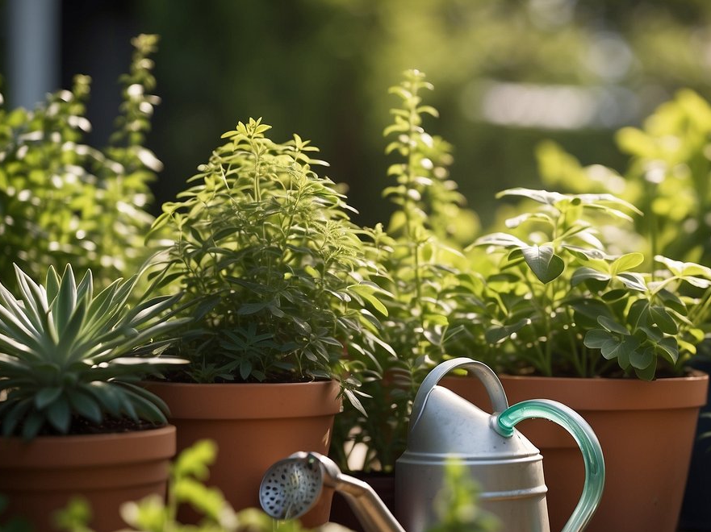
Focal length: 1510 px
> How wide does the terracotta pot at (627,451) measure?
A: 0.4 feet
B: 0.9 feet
B: 0.9 feet
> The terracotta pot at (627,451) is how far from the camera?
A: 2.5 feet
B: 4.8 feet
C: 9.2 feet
B: 4.8 feet
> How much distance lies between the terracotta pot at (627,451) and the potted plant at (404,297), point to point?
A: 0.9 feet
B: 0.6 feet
A: 0.9 feet
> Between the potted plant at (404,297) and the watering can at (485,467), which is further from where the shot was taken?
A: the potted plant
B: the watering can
A: the potted plant
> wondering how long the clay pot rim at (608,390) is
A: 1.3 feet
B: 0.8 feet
B: 0.8 feet
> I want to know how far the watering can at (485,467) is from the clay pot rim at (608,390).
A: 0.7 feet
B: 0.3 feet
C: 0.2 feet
A: 0.7 feet
